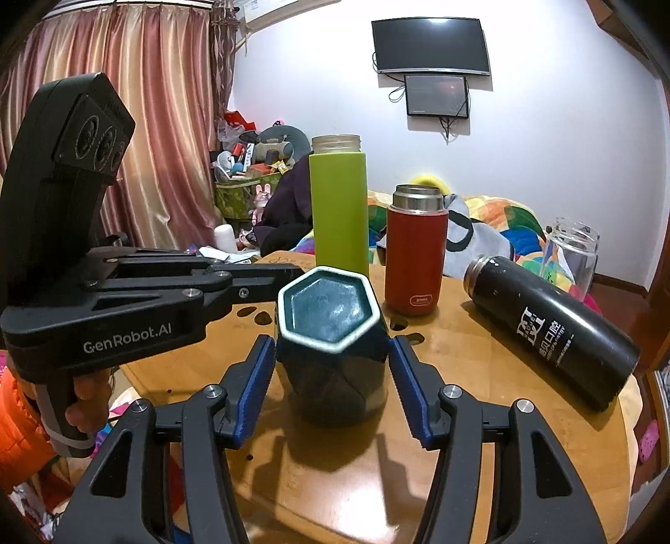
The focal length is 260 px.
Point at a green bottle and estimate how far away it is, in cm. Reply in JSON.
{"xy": [338, 176], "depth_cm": 24.4}
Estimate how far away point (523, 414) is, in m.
0.06
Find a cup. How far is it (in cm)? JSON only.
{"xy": [331, 325], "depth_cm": 11.0}
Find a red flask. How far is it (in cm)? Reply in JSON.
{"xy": [417, 214], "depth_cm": 20.9}
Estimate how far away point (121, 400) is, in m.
0.36
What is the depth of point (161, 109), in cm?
125.7
